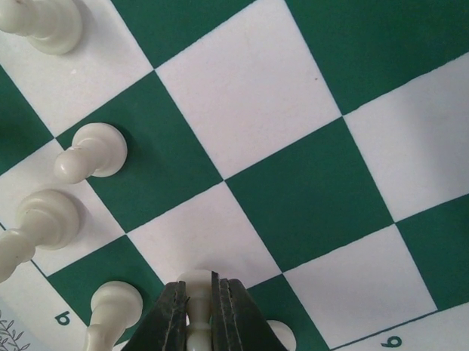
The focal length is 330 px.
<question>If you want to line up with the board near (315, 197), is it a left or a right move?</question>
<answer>right</answer>
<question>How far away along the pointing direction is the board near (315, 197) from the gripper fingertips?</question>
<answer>14 millimeters</answer>
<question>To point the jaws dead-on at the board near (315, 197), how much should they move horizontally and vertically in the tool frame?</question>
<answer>right 32 millimeters, up 27 millimeters</answer>
